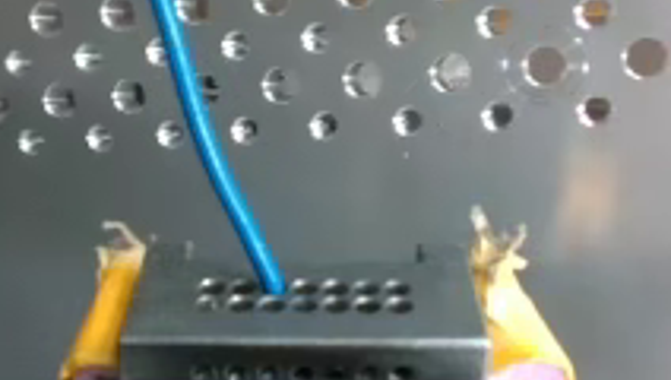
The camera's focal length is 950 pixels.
Q1. please estimate depth for the spot at pixel [273, 289]
Options: 2.5 inches | 4.5 inches | 8.0 inches | 14.2 inches
A1. 4.5 inches

Q2. What's the straight distance from the spot at pixel [583, 11] over to the spot at pixel [144, 296]?
Options: 5.0 inches | 2.5 inches | 10.1 inches | 1.2 inches
A2. 5.0 inches

Q3. how far between the spot at pixel [1, 261] and the spot at pixel [273, 289]
Options: 10.9 inches | 6.5 inches | 3.9 inches
A3. 6.5 inches

Q4. From the camera's point of view, which is nearer: the spot at pixel [583, 11] or the spot at pixel [140, 150]?
Options: the spot at pixel [583, 11] | the spot at pixel [140, 150]
A4. the spot at pixel [583, 11]

Q5. So how far away from us is the spot at pixel [1, 261] in this picture?
Options: 18.5 inches | 10.1 inches
A5. 10.1 inches

